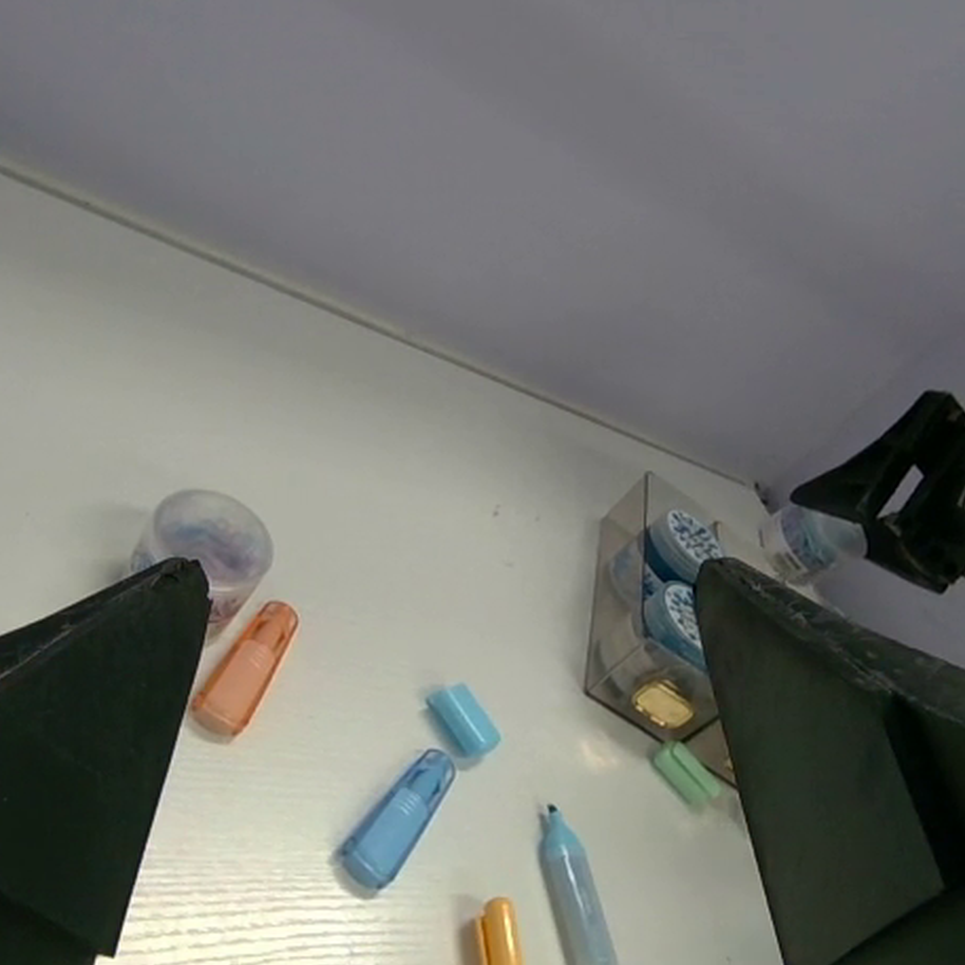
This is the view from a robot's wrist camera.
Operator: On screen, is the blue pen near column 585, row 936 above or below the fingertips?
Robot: below
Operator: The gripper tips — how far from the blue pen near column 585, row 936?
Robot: 34.1 centimetres
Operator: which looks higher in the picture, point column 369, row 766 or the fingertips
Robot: the fingertips
